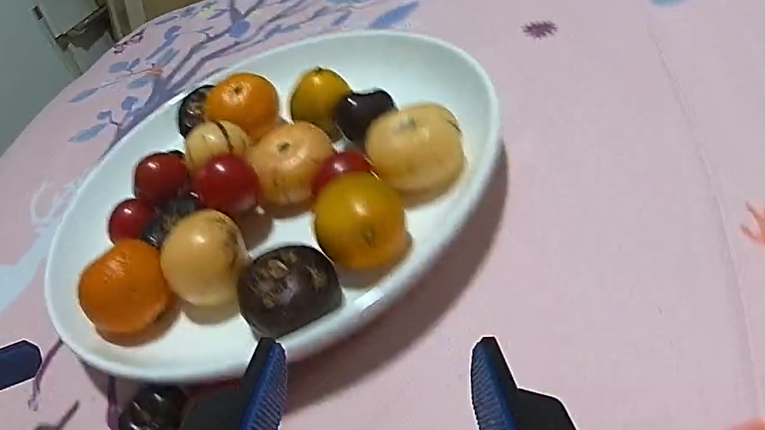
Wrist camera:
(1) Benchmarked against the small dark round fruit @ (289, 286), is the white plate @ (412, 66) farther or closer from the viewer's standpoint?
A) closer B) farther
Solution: B) farther
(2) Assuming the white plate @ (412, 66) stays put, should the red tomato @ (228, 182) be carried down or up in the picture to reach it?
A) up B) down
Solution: A) up
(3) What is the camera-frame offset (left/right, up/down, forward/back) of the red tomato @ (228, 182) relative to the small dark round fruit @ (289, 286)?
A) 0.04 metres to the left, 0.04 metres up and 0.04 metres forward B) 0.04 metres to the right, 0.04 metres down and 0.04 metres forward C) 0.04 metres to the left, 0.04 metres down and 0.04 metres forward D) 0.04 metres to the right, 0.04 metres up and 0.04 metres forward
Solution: A) 0.04 metres to the left, 0.04 metres up and 0.04 metres forward
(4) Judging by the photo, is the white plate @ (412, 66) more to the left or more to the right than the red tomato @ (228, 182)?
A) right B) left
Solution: A) right
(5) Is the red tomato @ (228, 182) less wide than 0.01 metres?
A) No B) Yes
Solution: A) No
